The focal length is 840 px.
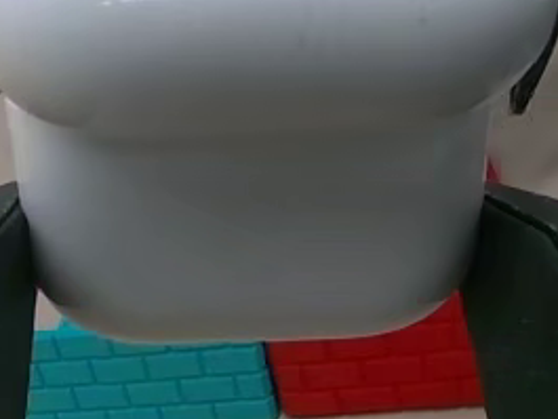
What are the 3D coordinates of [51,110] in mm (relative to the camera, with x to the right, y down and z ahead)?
(-20, -9, 72)

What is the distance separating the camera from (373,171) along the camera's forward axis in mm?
84

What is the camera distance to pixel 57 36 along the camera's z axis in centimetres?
6.8

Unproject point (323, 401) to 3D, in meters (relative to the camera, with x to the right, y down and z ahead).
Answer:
(0.010, 0.045, 0.201)

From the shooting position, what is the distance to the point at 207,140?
0.259 feet

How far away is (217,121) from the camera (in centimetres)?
7.4

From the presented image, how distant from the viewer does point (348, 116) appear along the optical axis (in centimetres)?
7.6

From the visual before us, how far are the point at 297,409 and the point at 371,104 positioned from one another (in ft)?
0.46

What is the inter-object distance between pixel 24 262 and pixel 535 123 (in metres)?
0.27

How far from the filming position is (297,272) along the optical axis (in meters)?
0.09

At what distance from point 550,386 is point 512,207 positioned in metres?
0.02

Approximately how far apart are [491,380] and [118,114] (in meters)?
0.05

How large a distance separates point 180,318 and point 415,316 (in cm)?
2.6

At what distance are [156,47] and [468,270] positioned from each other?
0.04 meters

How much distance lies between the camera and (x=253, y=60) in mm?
70

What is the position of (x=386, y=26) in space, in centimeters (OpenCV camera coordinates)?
(0.9, -1.5, 7.0)

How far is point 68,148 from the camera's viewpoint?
7.9 cm

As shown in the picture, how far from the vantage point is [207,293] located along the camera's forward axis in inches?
3.52
